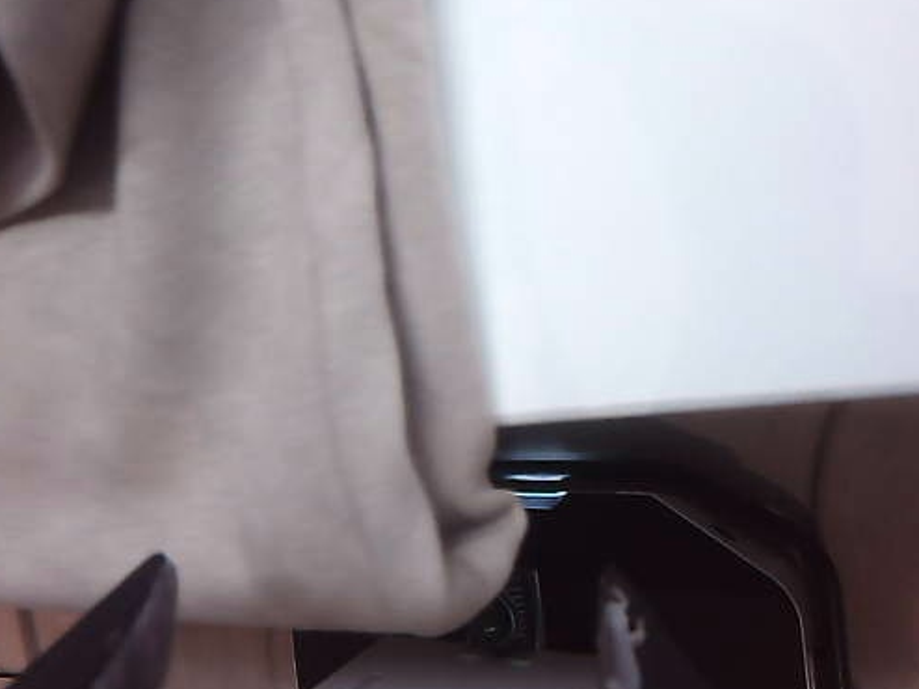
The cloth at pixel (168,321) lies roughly 6.0 centimetres from the fingertips.
